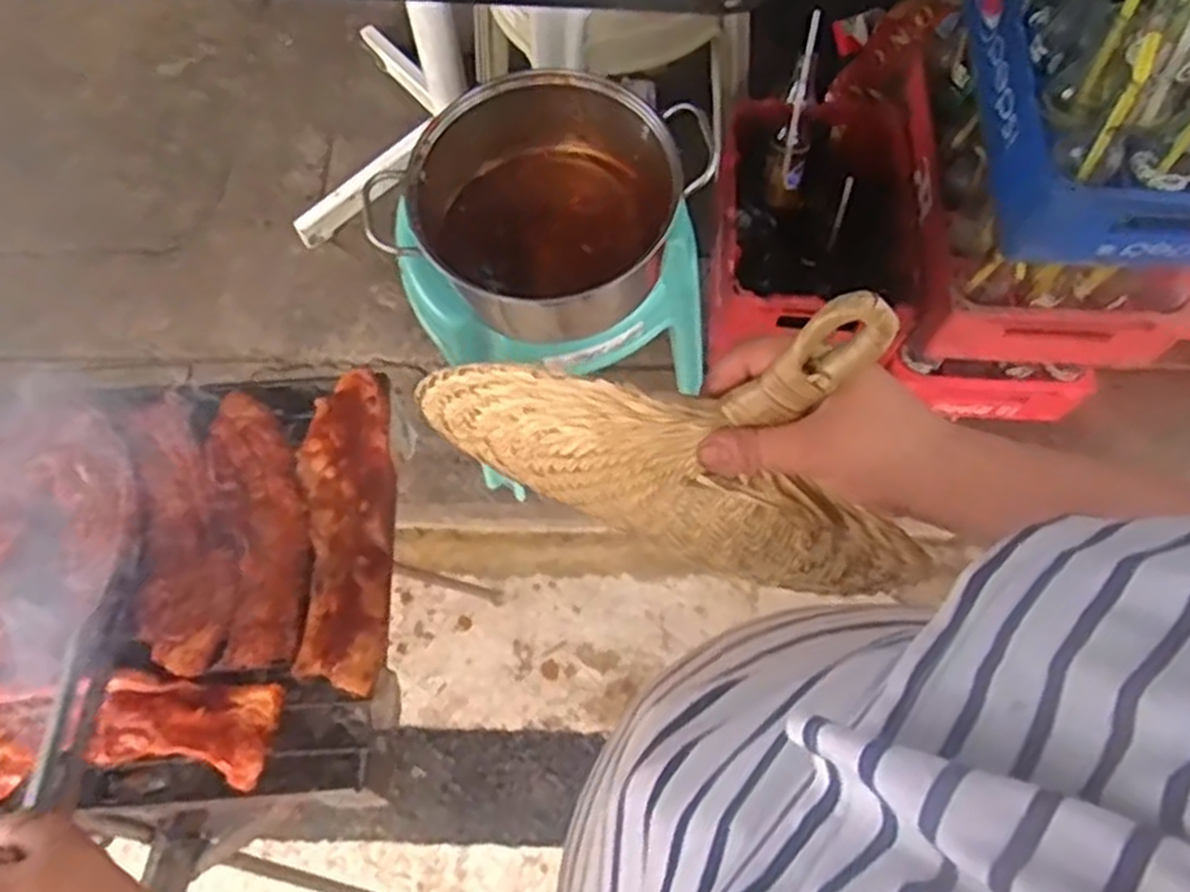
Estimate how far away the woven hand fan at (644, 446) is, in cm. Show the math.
Edge pixels: (421, 414), (900, 325)
Real span ≈ 29.0 cm
Apparent span = √((900 − 421)² + (414 − 325)²) = 487 px
Focal length ≈ 900 px
Distance from the camera = focal length × real span ÷ apparent span = 900 × 29.0 ÷ 487 = 53.6 cm
